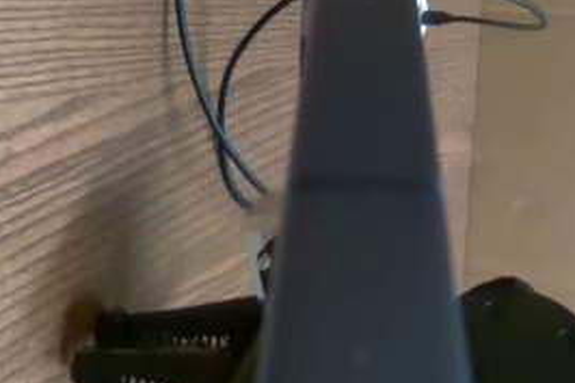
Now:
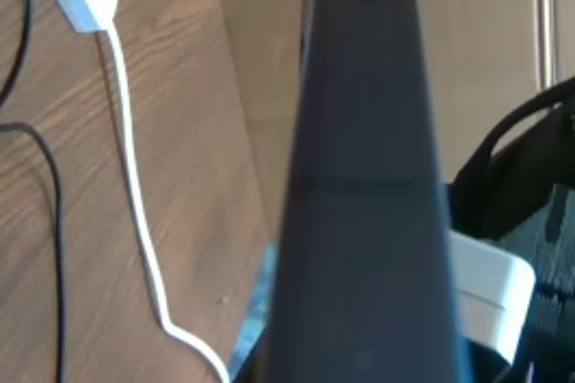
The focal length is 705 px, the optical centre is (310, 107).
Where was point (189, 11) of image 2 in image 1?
[448, 149]
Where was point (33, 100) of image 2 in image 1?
hidden
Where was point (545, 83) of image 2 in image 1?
out of view
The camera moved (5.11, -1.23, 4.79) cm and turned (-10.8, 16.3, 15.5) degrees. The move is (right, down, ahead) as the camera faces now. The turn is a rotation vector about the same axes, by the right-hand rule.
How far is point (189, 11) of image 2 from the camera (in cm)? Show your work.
In image 1: (448, 149)
Lens distortion: small
Corrected for the turn = (448, 149) rotated by (10.8, -16.3, -15.5) degrees = (236, 5)
Shift in x = 236 - 189 = 47 px
Pixels from centre = 236 - 310 = -74 px
Depth = (focal length · move right - pixels from centre · move ahead) / shift = (705 · 5.11 - (-74) · 4.79) / 47 = (3602.55 - (-354.46)) / 47 = 3957.01 / 47 = 84.2 cm
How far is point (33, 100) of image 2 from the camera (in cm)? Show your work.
In image 1: hidden, so can't triangulate
Estimated depth ≈ 50.3 cm
